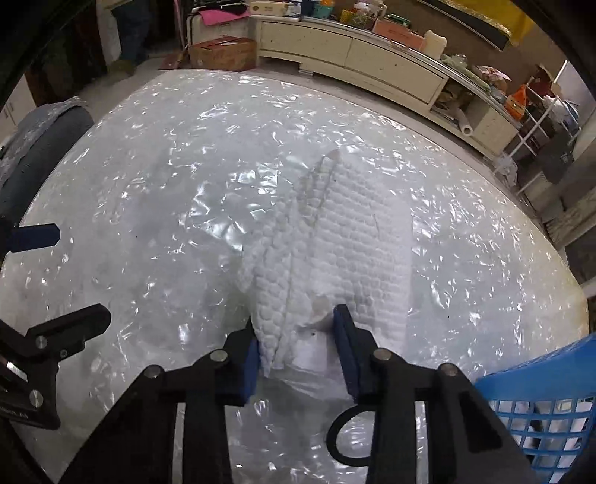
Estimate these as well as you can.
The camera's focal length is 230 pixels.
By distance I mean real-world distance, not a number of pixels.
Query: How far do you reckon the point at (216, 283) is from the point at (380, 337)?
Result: The distance is about 10.2 centimeters.
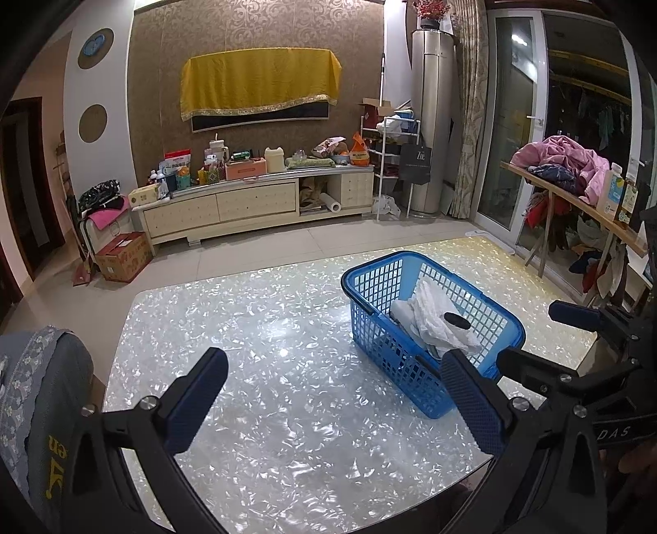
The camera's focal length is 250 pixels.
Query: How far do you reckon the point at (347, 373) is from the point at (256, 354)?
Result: The distance is about 16.4 centimeters.
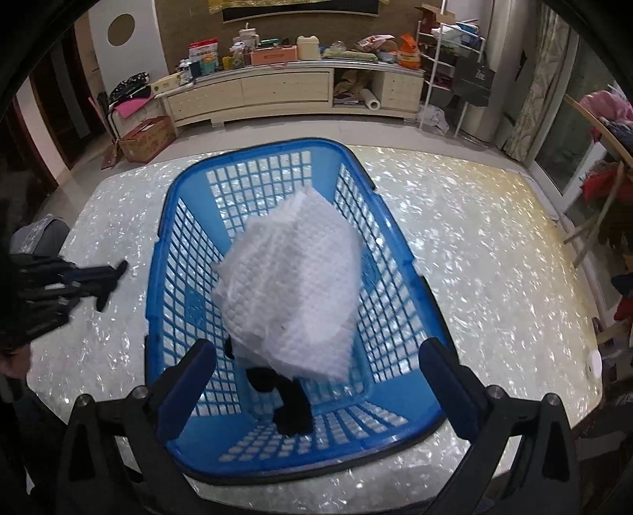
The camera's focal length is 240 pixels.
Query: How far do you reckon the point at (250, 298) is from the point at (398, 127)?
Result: The distance is about 165.4 centimeters.
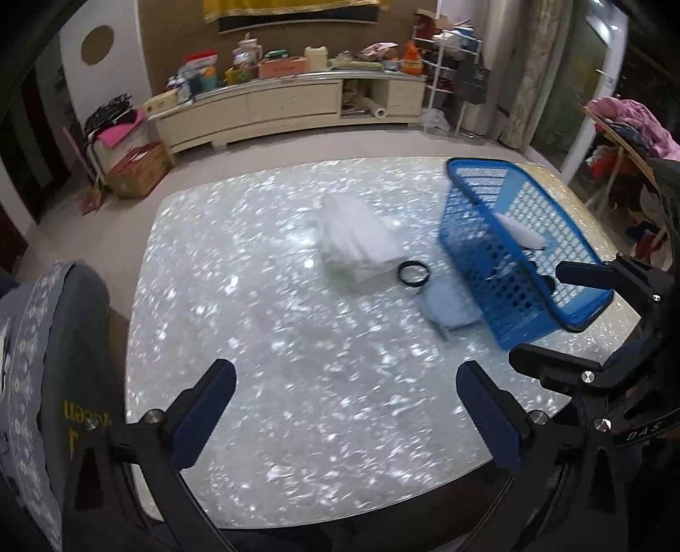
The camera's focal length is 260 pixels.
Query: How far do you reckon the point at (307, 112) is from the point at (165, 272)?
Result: The distance is about 144.5 centimeters.
